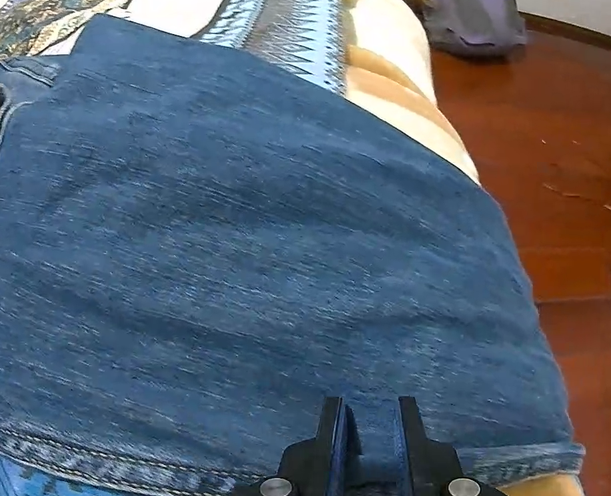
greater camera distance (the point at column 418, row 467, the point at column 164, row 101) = point at column 164, row 101
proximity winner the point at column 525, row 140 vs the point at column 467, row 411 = point at column 467, row 411
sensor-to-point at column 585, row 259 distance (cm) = 76.8
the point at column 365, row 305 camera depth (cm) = 13.7
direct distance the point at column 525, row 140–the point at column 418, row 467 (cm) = 113.2
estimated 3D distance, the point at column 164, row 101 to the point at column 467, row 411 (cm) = 16.4
